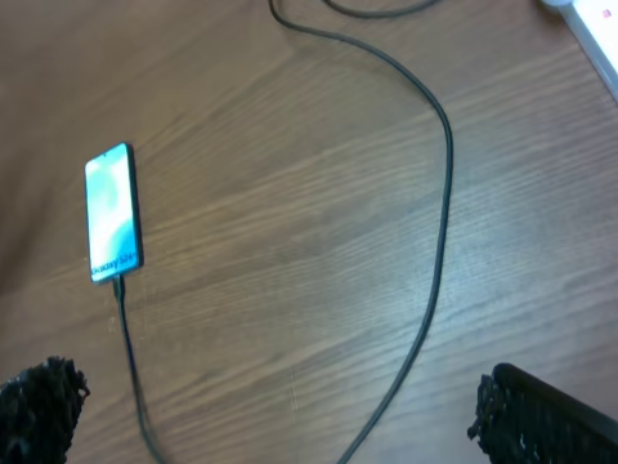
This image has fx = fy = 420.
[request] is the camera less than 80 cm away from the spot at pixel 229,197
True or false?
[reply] true
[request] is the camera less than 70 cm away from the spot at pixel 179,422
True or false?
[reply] true
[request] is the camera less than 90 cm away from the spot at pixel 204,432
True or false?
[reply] true
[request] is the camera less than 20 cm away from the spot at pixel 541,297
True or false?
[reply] false
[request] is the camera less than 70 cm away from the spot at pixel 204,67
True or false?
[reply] true
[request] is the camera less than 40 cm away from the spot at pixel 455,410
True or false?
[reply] true
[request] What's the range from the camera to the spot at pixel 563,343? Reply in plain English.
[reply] The spot at pixel 563,343 sits 28.5 cm from the camera.
